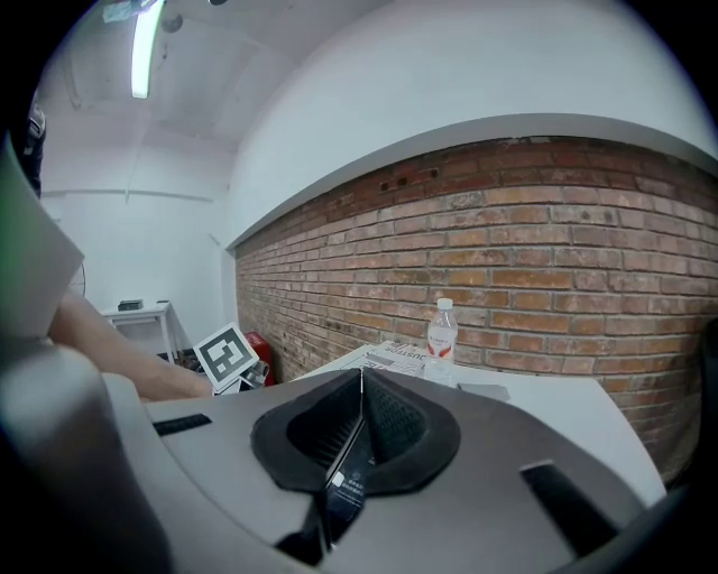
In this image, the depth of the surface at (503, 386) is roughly 12.0 inches.
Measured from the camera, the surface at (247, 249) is 66.3 inches away.
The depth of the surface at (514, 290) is 14.4 inches.
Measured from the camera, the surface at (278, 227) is 45.5 inches away.
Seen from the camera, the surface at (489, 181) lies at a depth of 15.0 inches.
